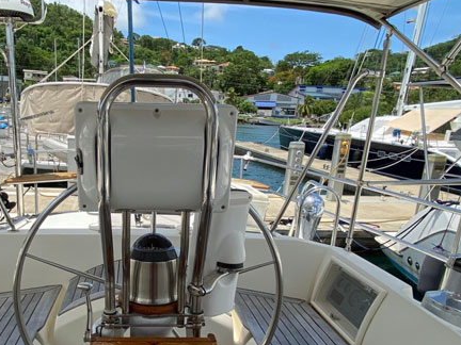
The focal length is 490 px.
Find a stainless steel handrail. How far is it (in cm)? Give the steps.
Pixel: (106, 174)
Endpoints: (112, 312), (159, 76)
Apparent size = √((159 − 112)² + (312 − 76)²) = 241 px
True size ≈ 67.7 cm
Distance = focal length × true size ÷ apparent size = 490 × 67.7 ÷ 241 = 137.6 cm
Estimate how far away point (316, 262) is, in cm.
265.8
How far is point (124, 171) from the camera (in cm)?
141.1
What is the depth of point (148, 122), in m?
1.381
